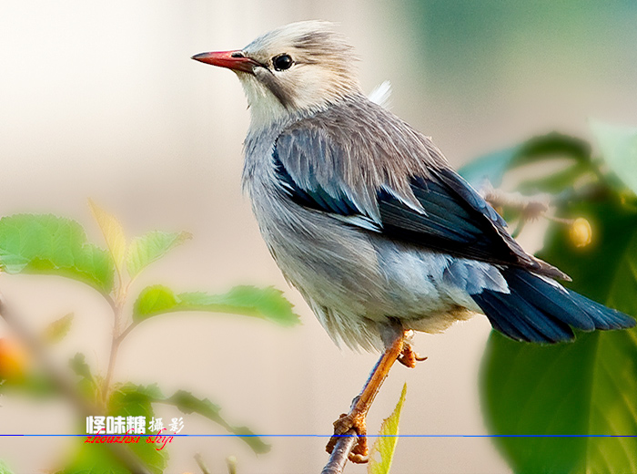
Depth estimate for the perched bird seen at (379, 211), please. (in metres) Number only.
0.48
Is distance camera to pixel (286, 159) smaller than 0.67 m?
yes
